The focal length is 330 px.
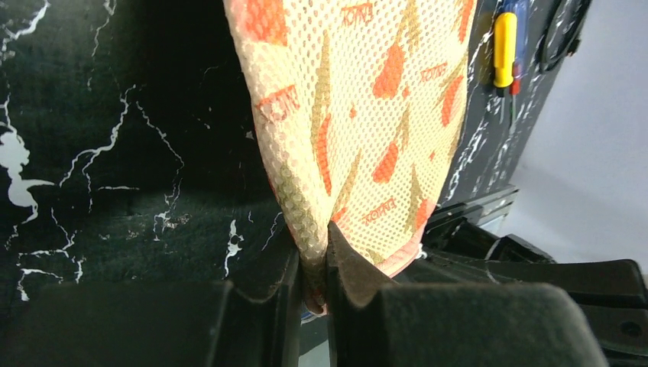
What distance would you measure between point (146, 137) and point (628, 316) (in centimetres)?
24.6

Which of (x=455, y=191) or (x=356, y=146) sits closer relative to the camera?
(x=356, y=146)

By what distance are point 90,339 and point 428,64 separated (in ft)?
0.56

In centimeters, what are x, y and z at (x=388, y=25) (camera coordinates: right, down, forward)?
(3.0, -6.9, 14.0)

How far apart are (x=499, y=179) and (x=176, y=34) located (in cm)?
57.6

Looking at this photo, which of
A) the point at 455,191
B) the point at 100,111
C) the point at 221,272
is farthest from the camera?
the point at 455,191

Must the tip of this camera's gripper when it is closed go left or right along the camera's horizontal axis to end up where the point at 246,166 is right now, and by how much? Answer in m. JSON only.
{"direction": "left", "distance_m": 0.038}

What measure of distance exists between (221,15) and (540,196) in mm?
699

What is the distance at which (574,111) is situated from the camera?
585 millimetres

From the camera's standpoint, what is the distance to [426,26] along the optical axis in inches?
6.04

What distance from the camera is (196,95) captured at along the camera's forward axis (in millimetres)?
152

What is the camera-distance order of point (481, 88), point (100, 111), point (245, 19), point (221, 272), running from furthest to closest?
point (481, 88) → point (221, 272) → point (100, 111) → point (245, 19)

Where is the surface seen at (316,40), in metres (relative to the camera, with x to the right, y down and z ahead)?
(0.000, -0.050, 0.112)

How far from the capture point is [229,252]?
0.675 ft

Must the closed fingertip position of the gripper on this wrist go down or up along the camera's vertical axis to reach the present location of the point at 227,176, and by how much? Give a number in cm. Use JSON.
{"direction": "up", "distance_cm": 2.3}

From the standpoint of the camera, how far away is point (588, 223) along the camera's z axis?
1.949 feet

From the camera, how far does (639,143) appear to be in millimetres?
531

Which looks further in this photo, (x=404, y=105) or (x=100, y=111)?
(x=404, y=105)

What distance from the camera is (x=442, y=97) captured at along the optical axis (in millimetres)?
178

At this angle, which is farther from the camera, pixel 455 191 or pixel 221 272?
pixel 455 191

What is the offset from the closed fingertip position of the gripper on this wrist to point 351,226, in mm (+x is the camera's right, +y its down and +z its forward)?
(19, 2, 13)

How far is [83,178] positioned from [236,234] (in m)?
0.09

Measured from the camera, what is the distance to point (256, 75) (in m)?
0.10

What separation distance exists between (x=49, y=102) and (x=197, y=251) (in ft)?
0.34

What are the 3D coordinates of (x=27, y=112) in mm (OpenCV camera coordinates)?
(-101, -26, 113)

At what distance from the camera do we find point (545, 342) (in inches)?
1.18

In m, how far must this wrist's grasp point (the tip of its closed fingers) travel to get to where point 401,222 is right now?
0.06
